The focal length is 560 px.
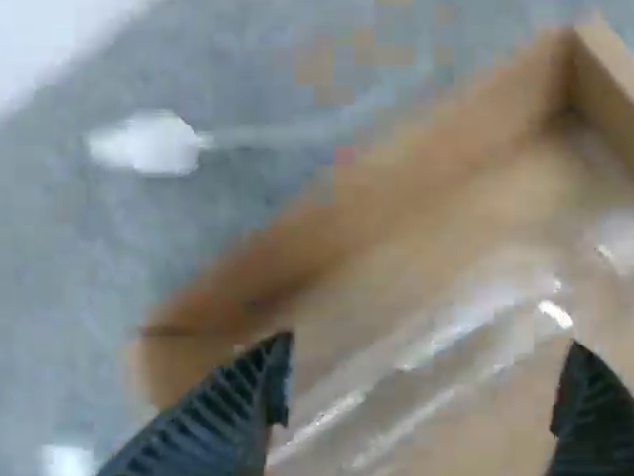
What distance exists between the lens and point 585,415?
0.096 metres

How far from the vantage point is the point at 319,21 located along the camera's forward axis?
227mm

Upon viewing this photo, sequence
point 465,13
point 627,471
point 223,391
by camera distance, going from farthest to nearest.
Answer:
point 465,13, point 223,391, point 627,471

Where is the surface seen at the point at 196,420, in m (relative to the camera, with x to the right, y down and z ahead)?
(-0.021, 0.031, 0.098)

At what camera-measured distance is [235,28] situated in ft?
0.804

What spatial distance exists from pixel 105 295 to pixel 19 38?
12.5 cm

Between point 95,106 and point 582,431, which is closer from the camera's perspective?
point 582,431

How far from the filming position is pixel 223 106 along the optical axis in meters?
0.244

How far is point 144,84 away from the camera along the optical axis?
263 millimetres

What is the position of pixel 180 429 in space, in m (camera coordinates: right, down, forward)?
(-0.023, 0.032, 0.096)

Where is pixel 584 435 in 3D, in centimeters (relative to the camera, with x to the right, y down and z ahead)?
(4.4, 3.3, 9.1)

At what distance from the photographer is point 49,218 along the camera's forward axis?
0.873 feet

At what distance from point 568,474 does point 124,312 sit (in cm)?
19.9

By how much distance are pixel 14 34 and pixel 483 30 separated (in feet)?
0.680

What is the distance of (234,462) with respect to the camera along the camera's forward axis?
90 millimetres

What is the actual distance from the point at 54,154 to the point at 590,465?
0.260 metres

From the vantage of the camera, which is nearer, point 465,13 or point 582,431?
point 582,431

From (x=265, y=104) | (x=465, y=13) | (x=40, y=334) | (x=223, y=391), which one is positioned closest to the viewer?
(x=223, y=391)

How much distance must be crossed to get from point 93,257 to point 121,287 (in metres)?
0.020

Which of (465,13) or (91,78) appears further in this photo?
(91,78)

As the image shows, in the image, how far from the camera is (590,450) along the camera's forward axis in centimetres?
8.8

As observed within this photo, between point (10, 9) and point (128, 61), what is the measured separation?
0.052 m

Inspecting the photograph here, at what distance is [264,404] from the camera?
0.357ft
